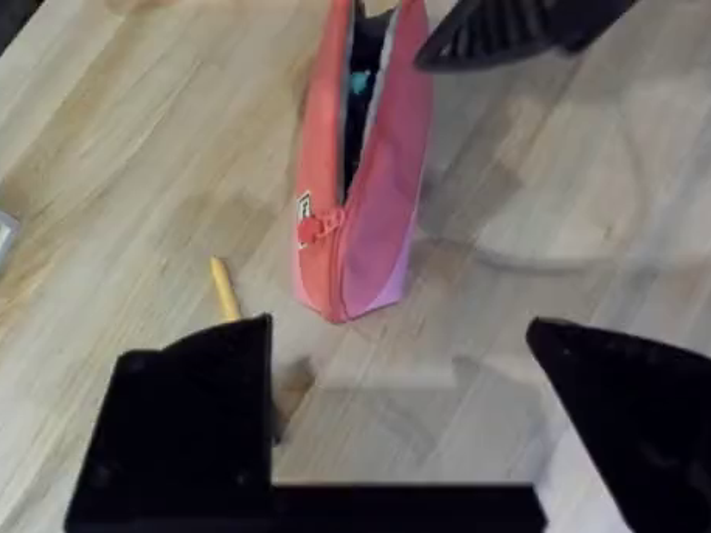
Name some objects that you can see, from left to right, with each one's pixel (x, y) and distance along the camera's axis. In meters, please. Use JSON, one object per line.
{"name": "yellow pencil", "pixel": [228, 303], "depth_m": 0.420}
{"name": "pink pencil case", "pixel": [357, 216], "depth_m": 0.338}

